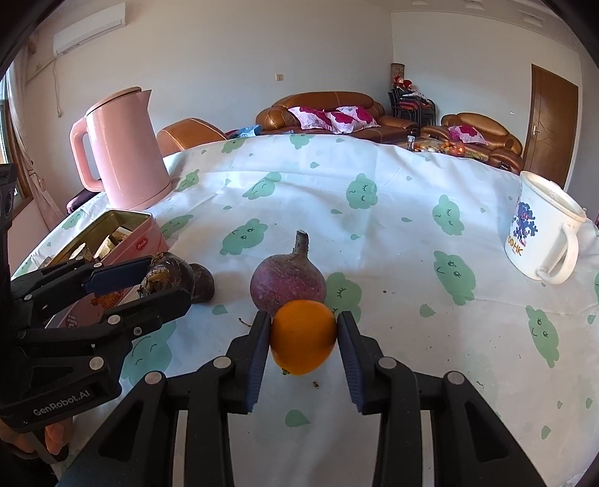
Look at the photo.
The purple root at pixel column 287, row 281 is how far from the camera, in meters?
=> 0.140 meters.
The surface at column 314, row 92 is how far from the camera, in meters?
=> 2.537 meters.
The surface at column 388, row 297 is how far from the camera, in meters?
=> 0.170 meters.
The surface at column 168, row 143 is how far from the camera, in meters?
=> 1.226 meters.
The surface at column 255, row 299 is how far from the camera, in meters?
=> 0.148 meters.
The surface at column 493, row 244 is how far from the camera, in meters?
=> 0.212 meters.
